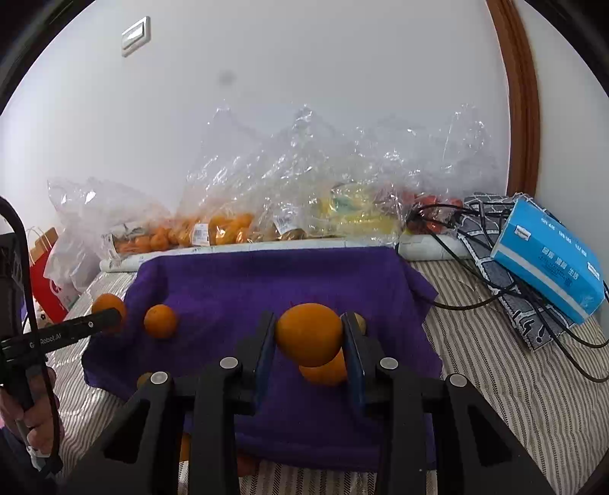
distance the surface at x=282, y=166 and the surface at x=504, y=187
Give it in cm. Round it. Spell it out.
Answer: forty-eight centimetres
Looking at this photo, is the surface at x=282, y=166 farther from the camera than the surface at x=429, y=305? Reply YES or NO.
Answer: YES
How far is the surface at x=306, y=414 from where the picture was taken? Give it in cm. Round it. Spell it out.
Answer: fifteen centimetres
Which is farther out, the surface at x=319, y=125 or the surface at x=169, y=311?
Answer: the surface at x=319, y=125
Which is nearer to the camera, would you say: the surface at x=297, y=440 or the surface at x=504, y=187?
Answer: the surface at x=297, y=440
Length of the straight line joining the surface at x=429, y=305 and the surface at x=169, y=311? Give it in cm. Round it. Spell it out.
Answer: twenty-seven centimetres
